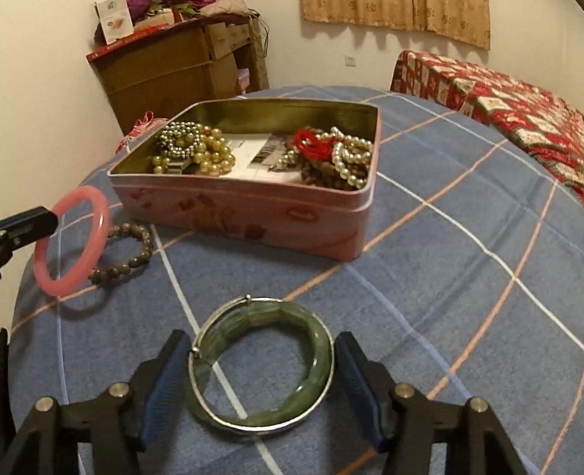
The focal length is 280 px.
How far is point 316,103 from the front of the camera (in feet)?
0.804

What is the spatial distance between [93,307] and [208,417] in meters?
0.116

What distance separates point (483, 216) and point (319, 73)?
7.351 ft

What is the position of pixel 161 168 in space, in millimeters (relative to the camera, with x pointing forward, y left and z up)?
(233, 121, 67)

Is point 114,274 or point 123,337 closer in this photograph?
point 123,337

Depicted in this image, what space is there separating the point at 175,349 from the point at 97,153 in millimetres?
1358

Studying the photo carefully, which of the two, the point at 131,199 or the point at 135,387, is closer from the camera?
the point at 135,387

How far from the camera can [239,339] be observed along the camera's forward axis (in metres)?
0.132

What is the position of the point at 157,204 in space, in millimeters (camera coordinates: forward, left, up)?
(184, 97, 26)

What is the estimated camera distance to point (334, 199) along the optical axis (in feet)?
0.448

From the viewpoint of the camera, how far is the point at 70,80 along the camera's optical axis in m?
0.758

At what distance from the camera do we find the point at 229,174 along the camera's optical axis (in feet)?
0.786

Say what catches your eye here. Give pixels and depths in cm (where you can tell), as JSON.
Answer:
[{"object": "blue checked cloth", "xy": [448, 252], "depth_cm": 16.3}, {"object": "tin", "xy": [233, 211], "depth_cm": 16.6}, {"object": "green bangle", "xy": [269, 418]}, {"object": "dark beaded bracelet", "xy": [143, 256]}]

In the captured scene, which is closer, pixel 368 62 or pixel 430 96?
pixel 430 96

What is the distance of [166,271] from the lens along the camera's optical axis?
168mm

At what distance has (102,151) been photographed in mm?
1064

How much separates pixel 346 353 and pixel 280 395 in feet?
0.128

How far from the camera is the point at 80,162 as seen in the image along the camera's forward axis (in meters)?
0.922
